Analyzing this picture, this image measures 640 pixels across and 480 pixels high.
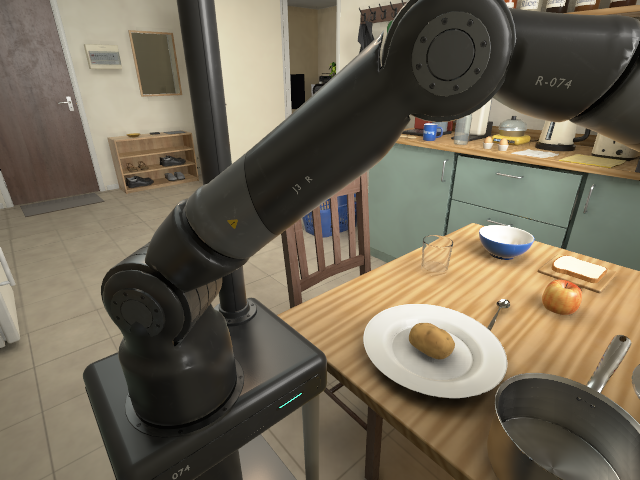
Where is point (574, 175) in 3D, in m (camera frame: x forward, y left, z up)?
(1.619, -1.130, 0.286)

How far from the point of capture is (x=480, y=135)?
2218mm

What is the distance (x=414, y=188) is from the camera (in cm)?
229.5

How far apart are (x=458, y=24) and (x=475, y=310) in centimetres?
72.1

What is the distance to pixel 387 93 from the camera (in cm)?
30.5

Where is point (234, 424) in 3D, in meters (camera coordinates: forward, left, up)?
(0.529, 0.124, -0.267)

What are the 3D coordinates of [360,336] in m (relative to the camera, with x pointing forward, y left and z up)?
(0.777, -0.086, -0.206)

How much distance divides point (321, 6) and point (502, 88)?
847.2 cm

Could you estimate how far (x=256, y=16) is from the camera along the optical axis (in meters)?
3.45

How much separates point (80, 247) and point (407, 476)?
9.621 ft

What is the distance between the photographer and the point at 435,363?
27.32 inches

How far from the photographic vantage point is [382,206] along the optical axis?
8.343 ft

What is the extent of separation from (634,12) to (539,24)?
6.315 ft

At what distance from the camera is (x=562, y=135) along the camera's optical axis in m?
1.81

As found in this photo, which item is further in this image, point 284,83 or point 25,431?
point 284,83

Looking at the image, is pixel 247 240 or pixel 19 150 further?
pixel 19 150

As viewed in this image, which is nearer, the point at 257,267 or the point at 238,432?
the point at 238,432

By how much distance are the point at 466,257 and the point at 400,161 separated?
1334 millimetres

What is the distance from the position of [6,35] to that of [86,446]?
4.09m

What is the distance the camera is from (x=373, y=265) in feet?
8.69

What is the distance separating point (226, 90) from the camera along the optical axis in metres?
3.53

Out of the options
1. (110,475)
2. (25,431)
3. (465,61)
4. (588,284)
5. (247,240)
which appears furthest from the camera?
(25,431)

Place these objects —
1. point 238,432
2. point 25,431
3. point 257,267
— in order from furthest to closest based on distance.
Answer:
1. point 257,267
2. point 25,431
3. point 238,432
